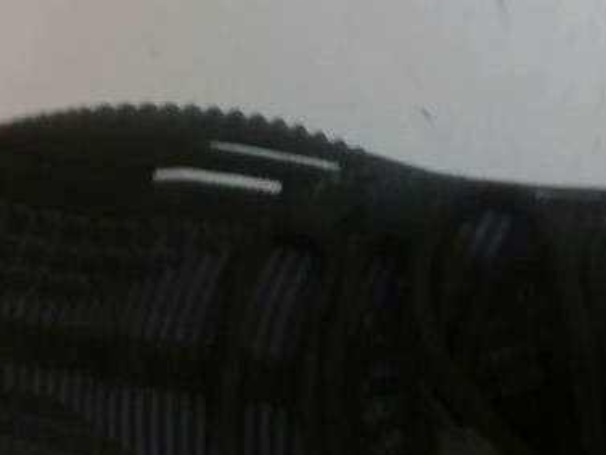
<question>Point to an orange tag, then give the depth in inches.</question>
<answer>I don't see any orange tag in this image.</answer>
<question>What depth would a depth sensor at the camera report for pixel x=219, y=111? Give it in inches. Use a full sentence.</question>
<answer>Pixel x=219, y=111 has a depth from the camera of 8.8 inches.</answer>
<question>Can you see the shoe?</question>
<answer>yes</answer>
